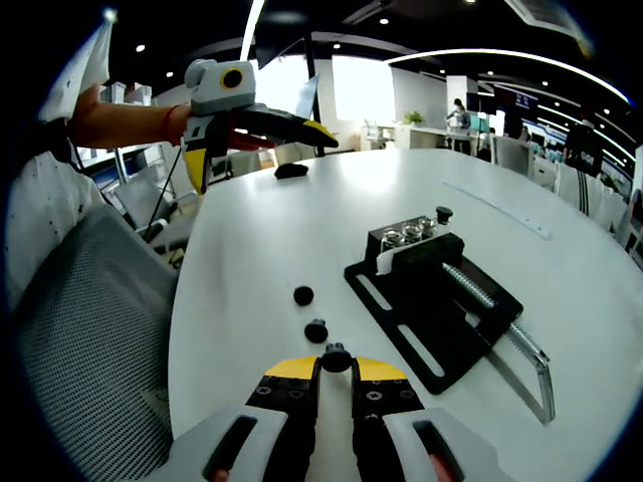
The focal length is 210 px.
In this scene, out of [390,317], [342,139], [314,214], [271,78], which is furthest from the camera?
[342,139]

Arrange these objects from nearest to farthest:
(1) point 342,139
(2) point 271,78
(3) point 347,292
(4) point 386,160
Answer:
(3) point 347,292 → (4) point 386,160 → (2) point 271,78 → (1) point 342,139

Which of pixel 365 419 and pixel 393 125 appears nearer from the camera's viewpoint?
pixel 365 419

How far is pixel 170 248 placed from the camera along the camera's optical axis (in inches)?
43.03

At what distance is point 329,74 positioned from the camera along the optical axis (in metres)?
3.42

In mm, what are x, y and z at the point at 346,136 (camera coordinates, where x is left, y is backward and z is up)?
(-357, -4358, 2781)

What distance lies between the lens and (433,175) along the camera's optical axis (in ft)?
1.69

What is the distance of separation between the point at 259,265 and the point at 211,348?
11.7 cm

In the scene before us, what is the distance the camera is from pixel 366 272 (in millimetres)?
218

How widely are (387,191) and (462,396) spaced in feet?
1.27

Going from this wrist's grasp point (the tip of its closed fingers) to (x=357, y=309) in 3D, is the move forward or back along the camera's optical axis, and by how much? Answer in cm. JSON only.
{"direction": "forward", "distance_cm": 5.9}

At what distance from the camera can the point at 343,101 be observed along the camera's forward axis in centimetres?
386.6

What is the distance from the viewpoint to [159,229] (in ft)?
3.68

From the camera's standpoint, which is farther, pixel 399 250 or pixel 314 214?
pixel 314 214

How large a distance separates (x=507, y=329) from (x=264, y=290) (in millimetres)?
222

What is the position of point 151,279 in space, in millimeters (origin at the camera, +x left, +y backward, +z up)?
(235, -206, -30)

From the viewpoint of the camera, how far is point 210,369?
138mm

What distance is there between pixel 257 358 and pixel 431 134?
4486 mm

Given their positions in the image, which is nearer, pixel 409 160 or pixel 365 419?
pixel 365 419

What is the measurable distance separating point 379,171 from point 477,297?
19.26 inches

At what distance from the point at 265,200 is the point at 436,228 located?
34.6 cm

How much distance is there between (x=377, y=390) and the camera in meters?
0.07

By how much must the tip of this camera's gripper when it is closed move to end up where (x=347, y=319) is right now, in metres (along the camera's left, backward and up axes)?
(-0.010, -0.051, 0.007)

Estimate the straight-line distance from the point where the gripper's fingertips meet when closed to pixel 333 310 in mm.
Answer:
62

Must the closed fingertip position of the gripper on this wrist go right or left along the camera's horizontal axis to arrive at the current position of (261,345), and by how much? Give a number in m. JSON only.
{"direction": "left", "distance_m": 0.061}

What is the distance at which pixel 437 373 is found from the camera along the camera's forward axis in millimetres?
126

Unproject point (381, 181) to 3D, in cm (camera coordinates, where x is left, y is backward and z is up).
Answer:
(-11.9, -47.0, 17.7)
